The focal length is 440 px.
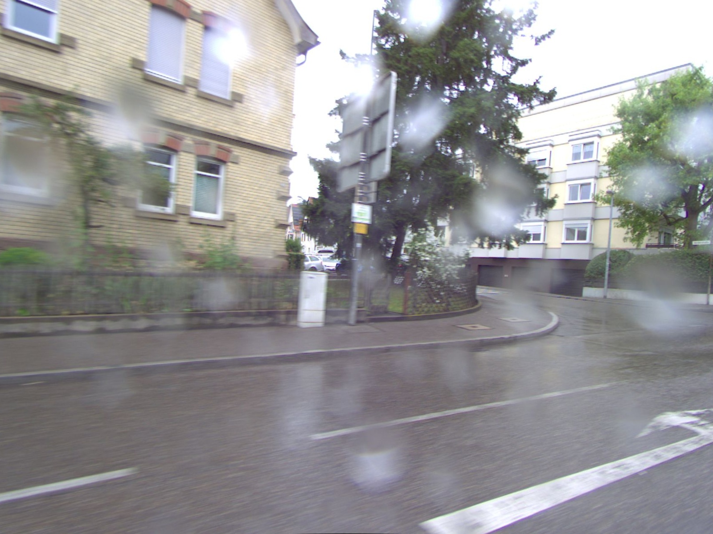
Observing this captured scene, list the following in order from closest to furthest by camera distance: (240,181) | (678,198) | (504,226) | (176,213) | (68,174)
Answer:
(68,174)
(176,213)
(240,181)
(504,226)
(678,198)

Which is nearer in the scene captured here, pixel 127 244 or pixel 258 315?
pixel 258 315

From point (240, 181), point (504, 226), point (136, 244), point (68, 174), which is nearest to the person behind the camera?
point (68, 174)

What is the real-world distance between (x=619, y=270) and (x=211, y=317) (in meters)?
20.4

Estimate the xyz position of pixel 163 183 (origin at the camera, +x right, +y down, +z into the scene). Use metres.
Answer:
(-3.93, -1.64, 8.89)

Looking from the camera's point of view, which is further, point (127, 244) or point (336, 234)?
point (336, 234)

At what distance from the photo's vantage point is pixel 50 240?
8.88 m

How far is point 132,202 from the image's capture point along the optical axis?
9.92m

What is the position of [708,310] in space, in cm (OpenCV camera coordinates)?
(1287, 155, 1620)

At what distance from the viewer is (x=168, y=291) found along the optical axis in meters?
7.99

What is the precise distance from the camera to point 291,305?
9139mm

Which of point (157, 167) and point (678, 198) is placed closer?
point (157, 167)

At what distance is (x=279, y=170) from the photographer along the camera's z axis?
40.5ft

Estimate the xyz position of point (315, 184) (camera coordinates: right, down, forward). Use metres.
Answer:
(-2.01, -3.86, 21.26)

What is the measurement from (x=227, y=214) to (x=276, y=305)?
375 cm

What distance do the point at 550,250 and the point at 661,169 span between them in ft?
38.8

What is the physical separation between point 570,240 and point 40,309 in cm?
3151

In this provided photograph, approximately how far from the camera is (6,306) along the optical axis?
6.82 metres

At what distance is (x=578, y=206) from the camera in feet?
101

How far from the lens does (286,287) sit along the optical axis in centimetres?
900

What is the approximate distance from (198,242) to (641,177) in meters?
21.6

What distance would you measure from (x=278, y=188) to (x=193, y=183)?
2327 mm

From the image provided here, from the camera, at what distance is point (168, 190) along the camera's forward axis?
32.1ft
